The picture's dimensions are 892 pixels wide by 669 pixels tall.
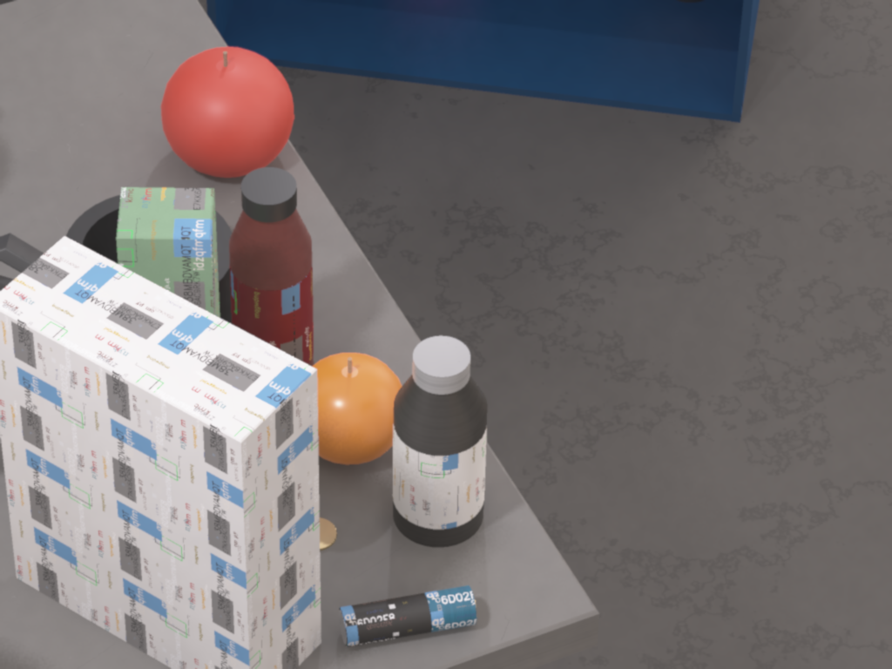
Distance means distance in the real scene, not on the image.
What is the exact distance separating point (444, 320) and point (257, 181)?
1.28m

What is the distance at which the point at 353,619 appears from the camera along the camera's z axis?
5.826ft

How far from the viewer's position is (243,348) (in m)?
1.65

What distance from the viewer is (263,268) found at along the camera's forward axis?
1.85m

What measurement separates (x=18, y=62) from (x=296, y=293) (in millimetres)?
343

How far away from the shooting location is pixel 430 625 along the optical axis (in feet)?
5.85

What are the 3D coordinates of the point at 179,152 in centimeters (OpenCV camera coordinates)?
(-15.8, -10.8, 201.7)

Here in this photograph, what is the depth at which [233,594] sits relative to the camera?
169.5 centimetres

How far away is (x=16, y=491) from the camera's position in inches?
69.43

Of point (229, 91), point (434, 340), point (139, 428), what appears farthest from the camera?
point (229, 91)

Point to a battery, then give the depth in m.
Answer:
[408, 616], 1.780 m

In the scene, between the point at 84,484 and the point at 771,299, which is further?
the point at 771,299

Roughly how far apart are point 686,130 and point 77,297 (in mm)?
1682

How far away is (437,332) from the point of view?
3.10m

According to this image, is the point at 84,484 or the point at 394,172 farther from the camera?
the point at 394,172

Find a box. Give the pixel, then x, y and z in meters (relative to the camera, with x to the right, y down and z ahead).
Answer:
(159, 467), at (-0.140, 0.065, 1.665)

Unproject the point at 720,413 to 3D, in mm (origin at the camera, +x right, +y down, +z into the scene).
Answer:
(244, 70, 3029)

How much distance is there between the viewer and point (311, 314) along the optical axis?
189.4cm

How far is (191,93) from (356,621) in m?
0.38
